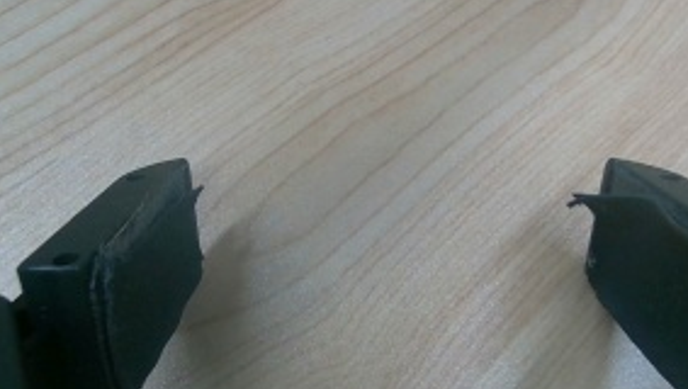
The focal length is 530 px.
<question>How far away does the spot at pixel <351, 166> sit from the point where this was shot, in centimeters? Number only.</question>
<answer>11.6</answer>
<question>If you stretched a string from the spot at pixel <79, 76> straight to the spot at pixel <20, 96>, how long would it be, in centimeters? Number only.</question>
<answer>1.4</answer>
<question>Less than 5.3 cm from the camera: is that where the spot at pixel <139, 47> is?</question>
<answer>no</answer>
<question>Looking at this photo, what's the depth of the spot at pixel <618, 149>, in centimeters? Number only.</question>
<answer>11.7</answer>
<question>How far do you reckon the spot at pixel <139, 47> is from the spot at pixel <205, 91>, in centimeters? Number only.</question>
<answer>2.1</answer>
<question>How far back from the lens is the spot at pixel <205, 91>, in centimeters? Number only.</question>
<answer>12.5</answer>
<question>Roughly how far is the spot at pixel <618, 149> from the spot at pixel <455, 76> in the actual scene, in centimeters? Number only.</question>
<answer>4.0</answer>
